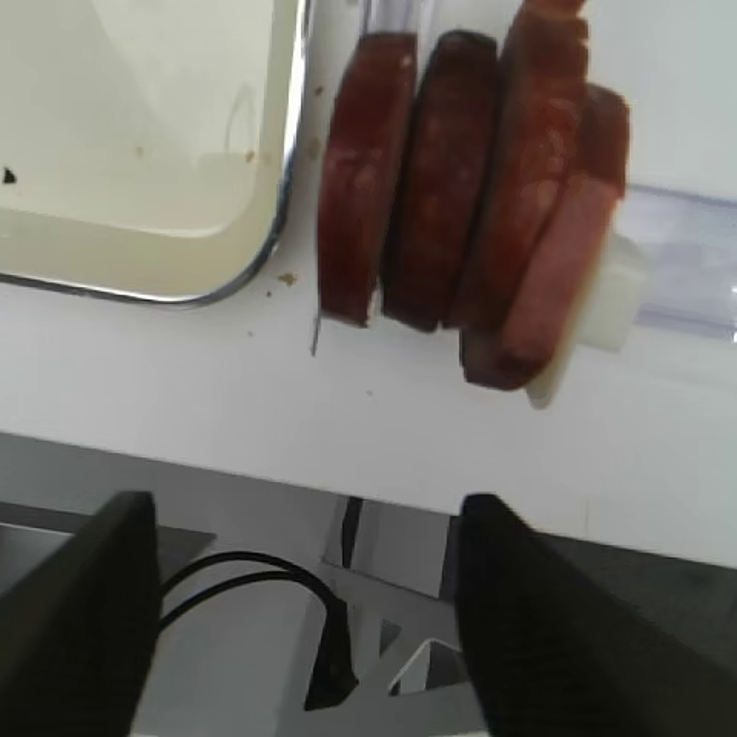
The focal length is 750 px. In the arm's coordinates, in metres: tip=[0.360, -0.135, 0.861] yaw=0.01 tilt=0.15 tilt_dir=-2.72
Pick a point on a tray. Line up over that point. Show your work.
Tray: pixel (140, 118)
Going straight down, the gripper lands at: (354, 319)
Error right in the picture ≈ -0.054 m
Error up in the picture ≈ 0.052 m
Picture right, in the arm's axes = (cos(yaw), sin(yaw)) = (cos(0.01), sin(0.01)) = (1.000, 0.010)
Picture up, in the arm's axes = (-sin(yaw), cos(yaw)) = (-0.010, 1.000)
Move = error right · picture right + error up · picture up = -0.054 · (1.000, 0.010) + 0.052 · (-0.010, 1.000) = (-0.055, 0.051) m
Target = tip + move = (0.360, -0.135) + (-0.055, 0.051) = (0.305, -0.084) m
Distance to move = √((-0.055)² + 0.051²) = 0.075 m
Lined up already (within 0.02 m)? 0.075 ≥ 0.02, so no
